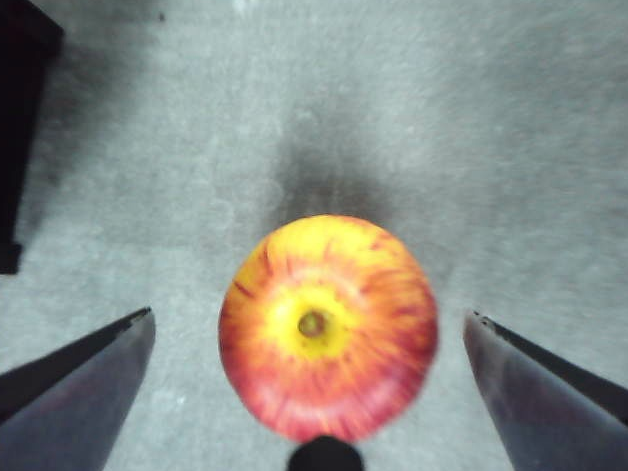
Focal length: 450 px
Operator: How far is the spot at <589, 234> away from the apple at <327, 325>, in cm? A rough figure will do. Tell me briefly.
Robot: Straight line: 13 cm.
Operator: Estimate the real-world distance between the spot at <601, 348> and the spot at <124, 402>. Report lengths in cm. A rough figure will do. Tell me briefly.
Robot: It comes to 18 cm.
Operator: If I'm looking through this camera, how far away is the apple at <327, 325>, in cm? A rough figure will do. Tell me briefly.
Robot: The depth is 13 cm.
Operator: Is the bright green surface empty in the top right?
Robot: The surface is grey, not green
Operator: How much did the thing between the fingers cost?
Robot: I can't tell its price from the photo.
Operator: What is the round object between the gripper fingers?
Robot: A red and yellow apple
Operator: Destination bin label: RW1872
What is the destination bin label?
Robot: The destination bin label is RW1872.
Operator: Depth reading at the spot at <13, 215>, in cm? A rough figure will do. Tell me briefly.
Robot: 21 cm or so.
